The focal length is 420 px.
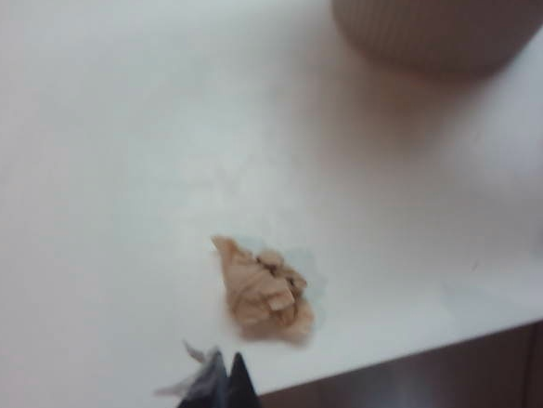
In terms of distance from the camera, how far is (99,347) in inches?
10.64

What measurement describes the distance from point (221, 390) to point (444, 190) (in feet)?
0.899

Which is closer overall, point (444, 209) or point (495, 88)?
point (444, 209)

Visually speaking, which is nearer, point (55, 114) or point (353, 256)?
point (353, 256)

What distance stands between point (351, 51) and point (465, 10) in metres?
0.105

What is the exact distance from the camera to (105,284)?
0.287 metres

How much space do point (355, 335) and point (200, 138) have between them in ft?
0.619

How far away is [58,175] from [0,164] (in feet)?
0.154

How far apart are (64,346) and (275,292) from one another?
0.457ft

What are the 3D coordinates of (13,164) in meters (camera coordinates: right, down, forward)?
(-0.199, -0.030, 0.326)

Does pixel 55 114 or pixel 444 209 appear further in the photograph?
pixel 55 114

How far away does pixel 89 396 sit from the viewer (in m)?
0.258

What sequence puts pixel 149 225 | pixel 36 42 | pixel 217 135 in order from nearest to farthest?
1. pixel 149 225
2. pixel 217 135
3. pixel 36 42

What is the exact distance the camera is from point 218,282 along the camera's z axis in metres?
0.289

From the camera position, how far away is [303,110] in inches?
13.84

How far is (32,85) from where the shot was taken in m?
0.358

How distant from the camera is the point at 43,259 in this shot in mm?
294

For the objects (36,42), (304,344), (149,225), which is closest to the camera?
(304,344)

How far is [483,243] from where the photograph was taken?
0.998 ft

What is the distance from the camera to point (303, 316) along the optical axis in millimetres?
273

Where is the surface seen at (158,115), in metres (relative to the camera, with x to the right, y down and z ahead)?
(-0.093, -0.073, 0.347)

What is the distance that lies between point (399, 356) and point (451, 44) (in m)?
0.235

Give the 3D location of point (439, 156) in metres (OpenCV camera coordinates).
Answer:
(0.133, -0.037, 0.334)
